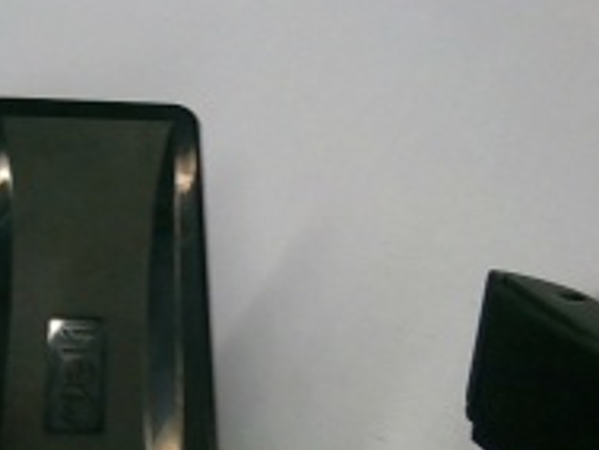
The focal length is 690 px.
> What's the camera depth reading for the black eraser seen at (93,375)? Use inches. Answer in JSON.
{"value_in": 4.6}
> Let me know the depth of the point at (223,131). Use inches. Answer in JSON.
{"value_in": 7.5}
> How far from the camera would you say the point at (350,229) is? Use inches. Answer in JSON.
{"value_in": 7.2}
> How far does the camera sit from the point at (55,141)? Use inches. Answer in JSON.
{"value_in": 5.5}
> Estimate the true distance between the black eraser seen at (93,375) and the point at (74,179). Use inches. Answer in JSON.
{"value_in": 1.7}
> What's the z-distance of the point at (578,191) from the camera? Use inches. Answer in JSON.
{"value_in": 8.2}
